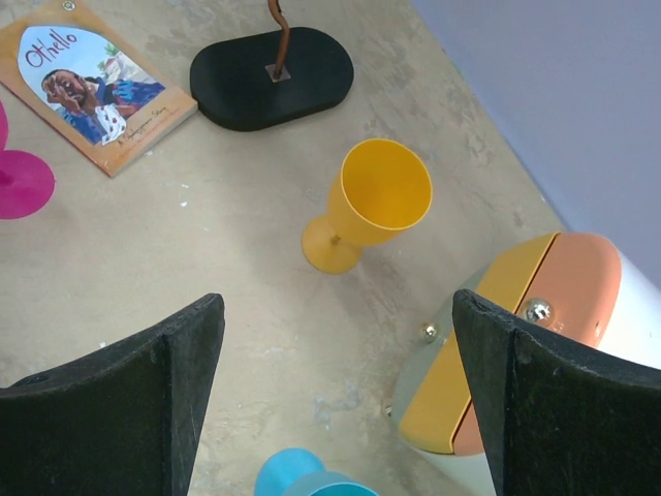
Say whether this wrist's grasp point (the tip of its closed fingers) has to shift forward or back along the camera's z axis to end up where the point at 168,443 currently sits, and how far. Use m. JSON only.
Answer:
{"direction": "back", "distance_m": 0.048}

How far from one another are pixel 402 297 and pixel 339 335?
95 millimetres

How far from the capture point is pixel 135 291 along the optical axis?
16.13 inches

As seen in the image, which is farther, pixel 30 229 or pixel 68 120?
pixel 68 120

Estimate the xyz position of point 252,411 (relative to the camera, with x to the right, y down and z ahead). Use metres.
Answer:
(-0.086, 0.161, 0.411)

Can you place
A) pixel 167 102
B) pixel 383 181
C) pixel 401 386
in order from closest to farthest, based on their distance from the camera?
pixel 383 181, pixel 401 386, pixel 167 102

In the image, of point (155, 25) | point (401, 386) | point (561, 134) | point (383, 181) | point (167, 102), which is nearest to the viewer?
point (383, 181)

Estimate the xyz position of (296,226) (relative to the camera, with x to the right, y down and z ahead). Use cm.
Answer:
(-4.8, -3.2, 48.3)

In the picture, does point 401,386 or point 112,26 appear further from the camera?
point 112,26

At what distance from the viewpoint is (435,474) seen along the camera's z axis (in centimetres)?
44.8

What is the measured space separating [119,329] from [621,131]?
0.640 metres

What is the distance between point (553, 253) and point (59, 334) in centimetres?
45.7

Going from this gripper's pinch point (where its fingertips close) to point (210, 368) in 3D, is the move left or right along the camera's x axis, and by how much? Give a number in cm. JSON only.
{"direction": "left", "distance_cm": 4.1}

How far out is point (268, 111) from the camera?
0.496 meters

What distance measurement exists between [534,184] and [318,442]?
48.8 centimetres

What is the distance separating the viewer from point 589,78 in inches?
20.48

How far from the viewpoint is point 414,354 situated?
1.448ft

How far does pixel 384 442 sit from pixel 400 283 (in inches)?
7.18

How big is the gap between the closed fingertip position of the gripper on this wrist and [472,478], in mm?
225

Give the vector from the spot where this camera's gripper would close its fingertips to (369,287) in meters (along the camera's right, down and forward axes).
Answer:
(0.039, 0.025, 0.339)

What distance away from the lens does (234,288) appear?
441 millimetres

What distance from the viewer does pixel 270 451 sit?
405 millimetres

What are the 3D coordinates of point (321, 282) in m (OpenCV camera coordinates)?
(-0.018, 0.034, 0.473)

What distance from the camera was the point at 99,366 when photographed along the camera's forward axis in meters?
0.082

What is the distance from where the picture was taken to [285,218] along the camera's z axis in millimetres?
481

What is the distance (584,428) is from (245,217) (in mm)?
430
